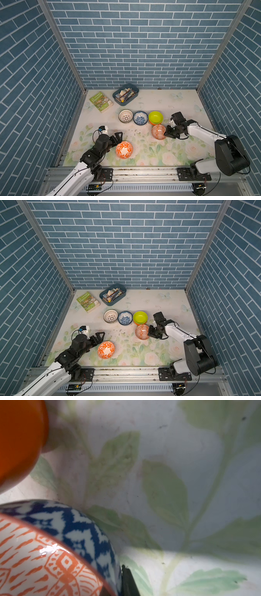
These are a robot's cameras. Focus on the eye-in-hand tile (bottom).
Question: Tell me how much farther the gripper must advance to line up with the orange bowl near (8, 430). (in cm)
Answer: 0.8 cm

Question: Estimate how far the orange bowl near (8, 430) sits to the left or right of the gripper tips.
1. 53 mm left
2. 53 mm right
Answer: 1

